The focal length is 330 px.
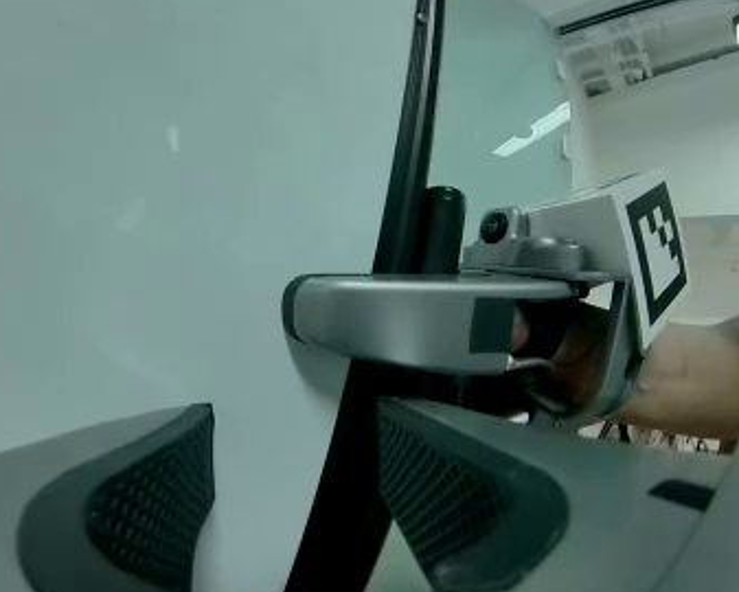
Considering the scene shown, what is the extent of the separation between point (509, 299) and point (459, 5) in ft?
3.69

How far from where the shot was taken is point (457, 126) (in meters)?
0.78

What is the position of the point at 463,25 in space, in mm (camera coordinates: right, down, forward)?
(320, -774, 799)

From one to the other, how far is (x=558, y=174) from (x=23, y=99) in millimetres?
1245

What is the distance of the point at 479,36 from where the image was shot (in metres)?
0.83

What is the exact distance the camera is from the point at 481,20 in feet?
2.75

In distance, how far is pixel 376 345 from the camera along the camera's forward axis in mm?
110

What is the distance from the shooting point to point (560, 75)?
1.05m

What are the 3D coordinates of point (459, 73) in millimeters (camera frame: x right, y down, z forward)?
(268, -583, 784)

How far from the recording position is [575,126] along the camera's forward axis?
1088 mm

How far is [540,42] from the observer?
1.00 metres

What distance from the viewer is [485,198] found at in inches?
33.11

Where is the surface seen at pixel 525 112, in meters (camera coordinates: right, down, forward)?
(0.503, -0.540, 0.921)

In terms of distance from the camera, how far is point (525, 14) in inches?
38.21
